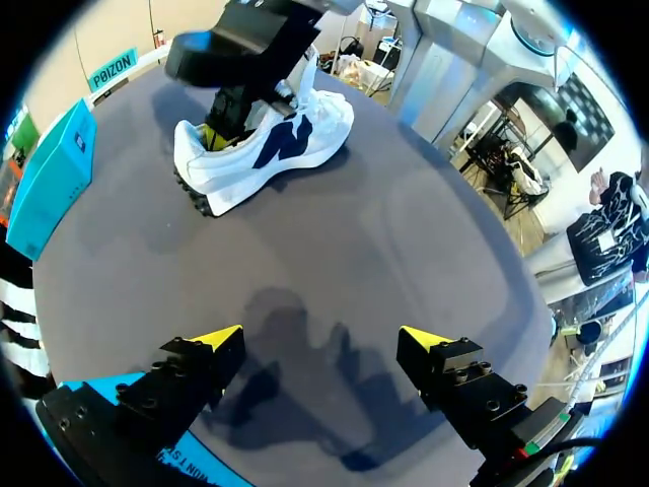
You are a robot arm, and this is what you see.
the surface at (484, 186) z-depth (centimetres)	158
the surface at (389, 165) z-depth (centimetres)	33
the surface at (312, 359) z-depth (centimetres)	21
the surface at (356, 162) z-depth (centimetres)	32
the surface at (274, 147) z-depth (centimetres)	23
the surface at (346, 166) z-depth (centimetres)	32
